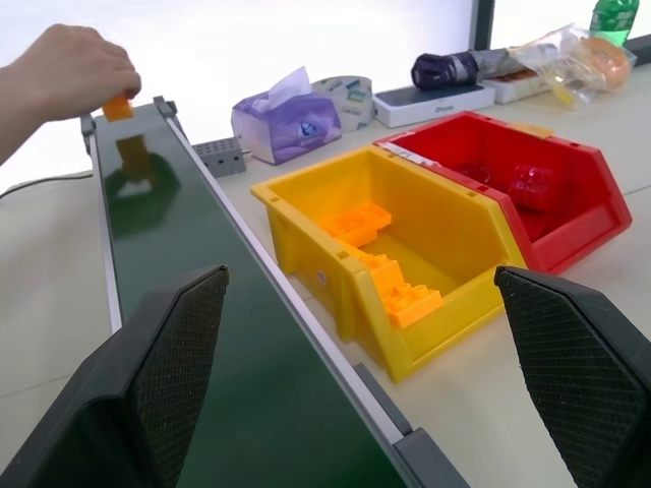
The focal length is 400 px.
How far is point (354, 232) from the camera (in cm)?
35.7
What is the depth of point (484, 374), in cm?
24.6
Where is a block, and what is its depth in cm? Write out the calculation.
Location: (120, 107)
Edge pixels: (104, 111), (131, 106)
Apparent size = √((131 − 104)² + (111 − 106)²) = 27 px
Real size ≈ 2.9 cm
Depth = focal length × real size ÷ apparent size = 400 × 2.9 ÷ 27 = 43.0 cm
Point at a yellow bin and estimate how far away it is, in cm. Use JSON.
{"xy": [407, 253], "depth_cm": 35.0}
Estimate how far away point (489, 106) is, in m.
0.632
